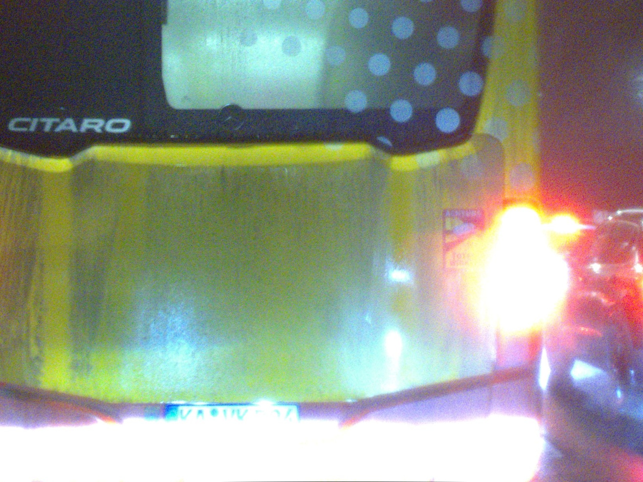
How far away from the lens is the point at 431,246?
5.40 meters

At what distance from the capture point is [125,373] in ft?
17.6

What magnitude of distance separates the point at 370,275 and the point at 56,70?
4.77 feet

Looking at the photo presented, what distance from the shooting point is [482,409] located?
5407 mm

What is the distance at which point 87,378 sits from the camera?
17.7 feet

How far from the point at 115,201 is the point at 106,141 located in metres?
0.24

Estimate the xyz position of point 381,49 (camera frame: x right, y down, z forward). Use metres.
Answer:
(0.23, -0.74, 5.36)

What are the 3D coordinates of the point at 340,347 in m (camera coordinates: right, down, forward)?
(0.07, 0.41, 5.37)

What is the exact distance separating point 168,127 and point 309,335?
3.20ft

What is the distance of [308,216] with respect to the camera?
539cm

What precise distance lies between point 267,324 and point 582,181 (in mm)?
1362

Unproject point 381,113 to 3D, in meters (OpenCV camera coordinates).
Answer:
(0.24, -0.50, 5.38)

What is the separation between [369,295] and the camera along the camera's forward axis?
5.39 metres

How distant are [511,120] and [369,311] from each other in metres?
0.93

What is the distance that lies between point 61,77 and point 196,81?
20.8 inches

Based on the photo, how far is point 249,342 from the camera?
5.37 metres

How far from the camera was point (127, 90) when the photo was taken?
5.34m

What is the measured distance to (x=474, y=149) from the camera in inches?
213
